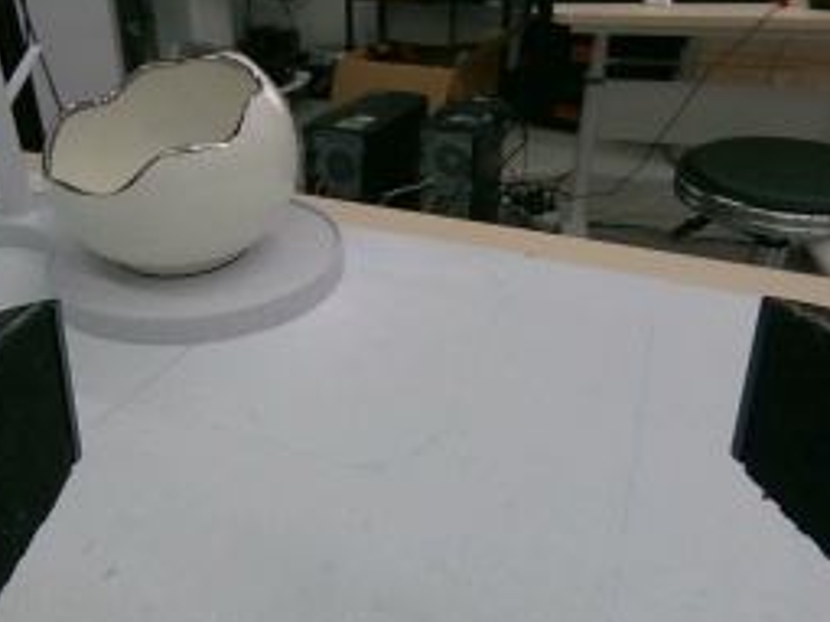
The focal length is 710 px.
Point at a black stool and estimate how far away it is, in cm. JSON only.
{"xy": [792, 190], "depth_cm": 98.1}
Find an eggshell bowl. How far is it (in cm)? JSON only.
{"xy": [125, 190], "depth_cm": 31.9}
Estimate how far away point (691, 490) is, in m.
0.248
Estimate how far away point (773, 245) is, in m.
1.102
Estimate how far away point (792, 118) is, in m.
1.550
